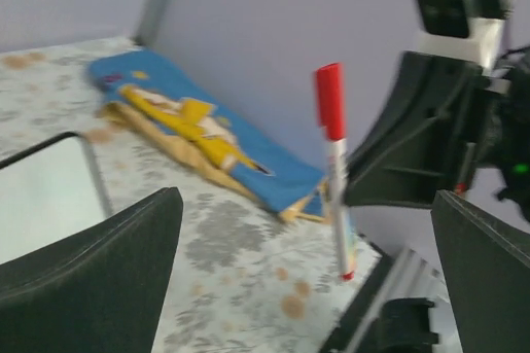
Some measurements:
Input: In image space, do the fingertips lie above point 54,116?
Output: No.
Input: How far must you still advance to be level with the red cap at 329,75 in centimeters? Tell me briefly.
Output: Still 9.1 centimetres.
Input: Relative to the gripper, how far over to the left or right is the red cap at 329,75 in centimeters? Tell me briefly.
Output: It's 1.0 centimetres to the right.
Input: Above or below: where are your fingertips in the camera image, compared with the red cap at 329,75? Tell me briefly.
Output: In the camera image, the fingertips are below the red cap at 329,75.
